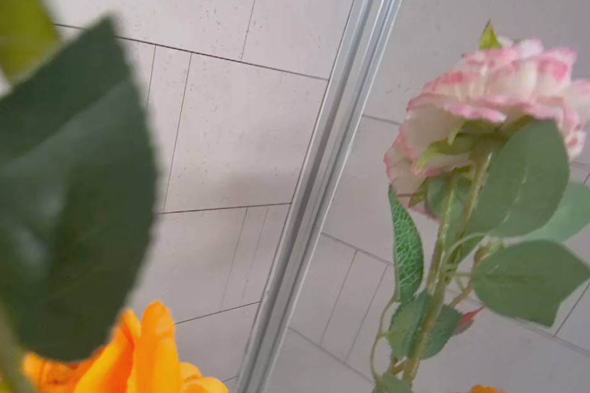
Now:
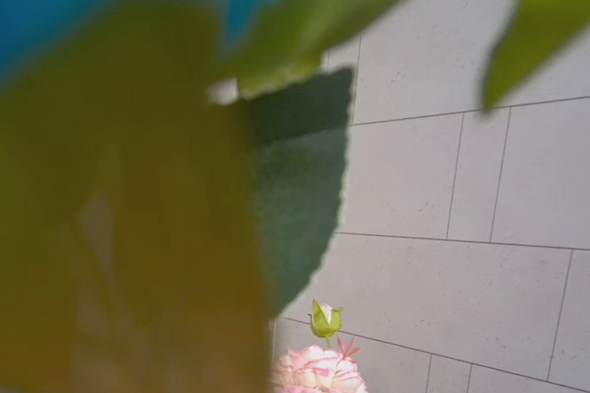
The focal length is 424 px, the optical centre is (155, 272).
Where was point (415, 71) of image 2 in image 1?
out of view
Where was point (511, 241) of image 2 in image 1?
out of view
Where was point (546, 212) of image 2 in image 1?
out of view
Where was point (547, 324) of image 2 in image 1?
out of view
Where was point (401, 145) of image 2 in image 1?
out of view
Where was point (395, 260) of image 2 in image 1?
[583, 26]
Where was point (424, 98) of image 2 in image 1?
out of view
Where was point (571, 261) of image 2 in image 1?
out of view
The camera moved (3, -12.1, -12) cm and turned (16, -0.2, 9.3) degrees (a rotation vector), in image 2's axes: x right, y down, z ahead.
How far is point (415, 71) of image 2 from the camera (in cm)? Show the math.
Match in image 1: out of view, so can't triangulate
Depth by eye ≈ 45.8 cm
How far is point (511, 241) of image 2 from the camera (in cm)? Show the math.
Match in image 1: out of view, so can't triangulate
Depth by eye ≈ 41.2 cm
